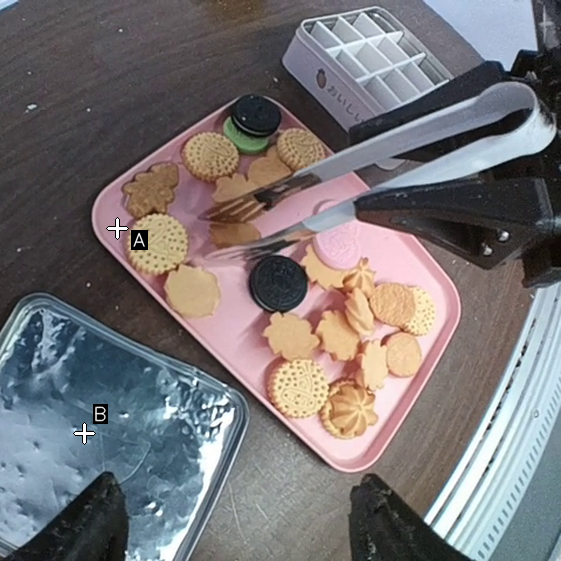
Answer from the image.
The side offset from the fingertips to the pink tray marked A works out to 93 millimetres to the left.
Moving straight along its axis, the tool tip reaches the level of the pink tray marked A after 221 millimetres.
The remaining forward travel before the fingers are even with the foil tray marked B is 122 millimetres.
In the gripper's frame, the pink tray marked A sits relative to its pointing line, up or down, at 12 millimetres up.
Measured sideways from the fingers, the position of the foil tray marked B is 107 millimetres to the left.
